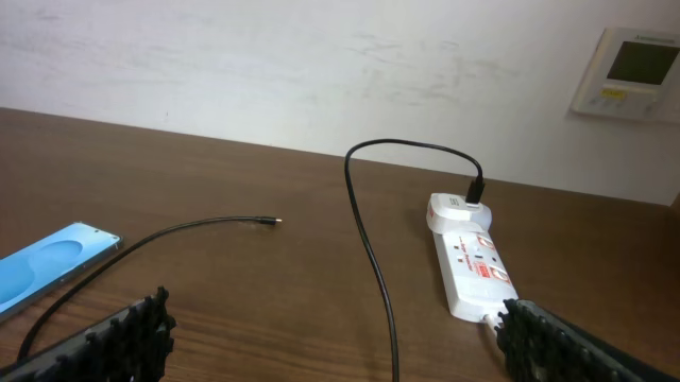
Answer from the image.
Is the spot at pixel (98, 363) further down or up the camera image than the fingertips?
down
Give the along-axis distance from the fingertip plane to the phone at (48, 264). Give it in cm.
18.6 cm
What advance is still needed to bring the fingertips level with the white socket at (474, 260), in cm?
22.6 cm
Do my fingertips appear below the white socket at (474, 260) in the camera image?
yes
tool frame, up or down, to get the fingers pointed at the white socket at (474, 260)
down
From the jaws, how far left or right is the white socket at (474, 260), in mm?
142 mm right
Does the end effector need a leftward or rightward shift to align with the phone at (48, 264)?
left
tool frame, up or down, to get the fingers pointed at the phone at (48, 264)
down
